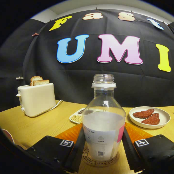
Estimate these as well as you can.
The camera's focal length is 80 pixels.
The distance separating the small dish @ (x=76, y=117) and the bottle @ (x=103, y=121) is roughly two hundred fifty-one millimetres.
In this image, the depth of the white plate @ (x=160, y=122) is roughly one hundred seventy-three millimetres.
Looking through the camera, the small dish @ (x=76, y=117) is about three hundred two millimetres away.
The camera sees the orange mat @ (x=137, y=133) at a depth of seventy-four millimetres.
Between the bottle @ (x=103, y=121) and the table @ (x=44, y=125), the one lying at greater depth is the table.
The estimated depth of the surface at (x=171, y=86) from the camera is three hundred sixty-three millimetres.
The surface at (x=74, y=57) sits five hundred eighty-six millimetres from the camera.
